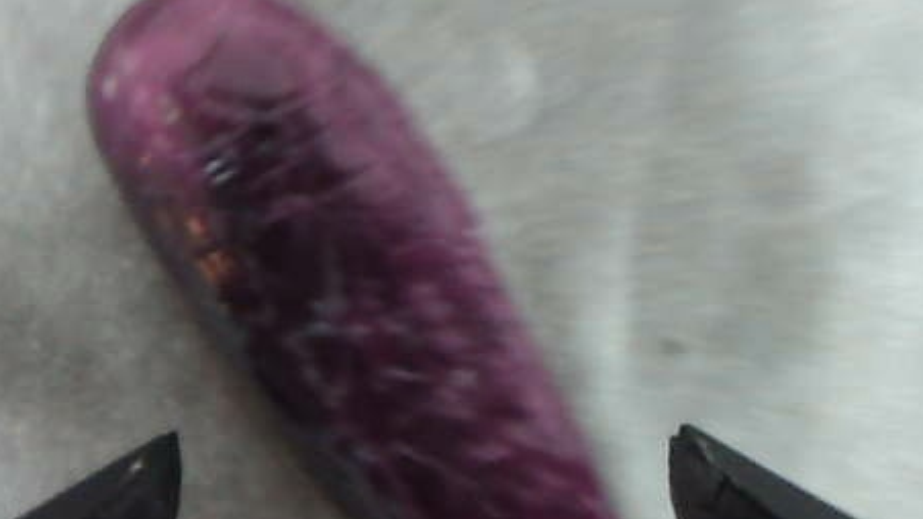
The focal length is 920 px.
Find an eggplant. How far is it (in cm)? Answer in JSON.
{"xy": [372, 374], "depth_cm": 13.0}
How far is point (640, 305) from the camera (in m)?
0.180
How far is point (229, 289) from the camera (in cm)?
13.1
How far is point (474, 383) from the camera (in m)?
0.133
